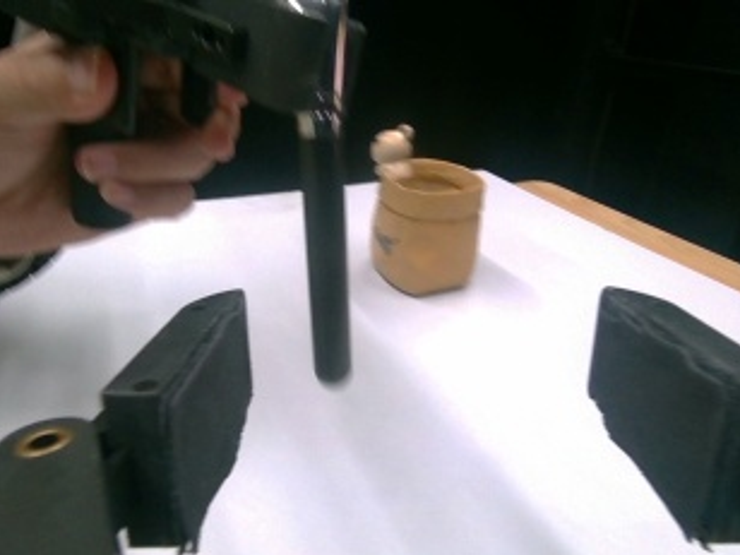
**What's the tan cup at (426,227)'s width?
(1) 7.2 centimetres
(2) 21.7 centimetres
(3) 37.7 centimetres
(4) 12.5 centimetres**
1

